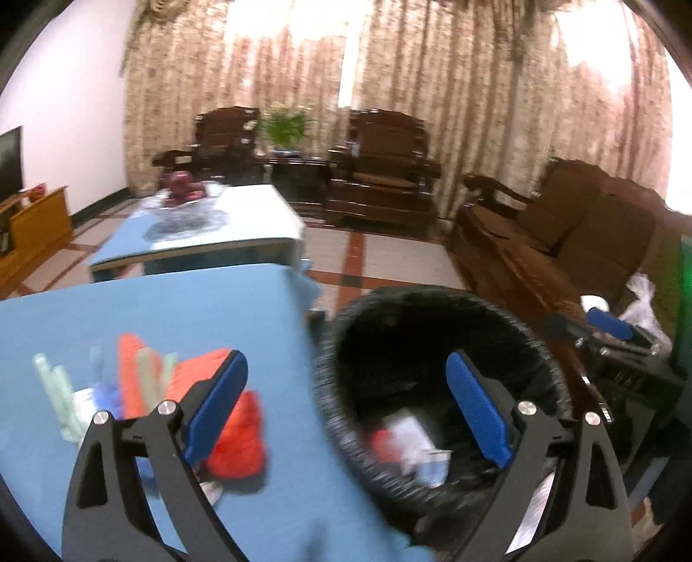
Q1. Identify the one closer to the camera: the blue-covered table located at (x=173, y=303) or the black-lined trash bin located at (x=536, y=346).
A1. the black-lined trash bin

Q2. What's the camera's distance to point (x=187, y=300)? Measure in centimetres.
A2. roughly 38.0 cm

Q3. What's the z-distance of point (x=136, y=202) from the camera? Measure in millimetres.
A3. roughly 2446 mm

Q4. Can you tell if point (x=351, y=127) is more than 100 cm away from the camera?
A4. yes

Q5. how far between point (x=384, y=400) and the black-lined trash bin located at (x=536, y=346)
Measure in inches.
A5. roughly 11.3 in

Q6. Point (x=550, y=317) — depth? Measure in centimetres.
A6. roughly 15.4 cm

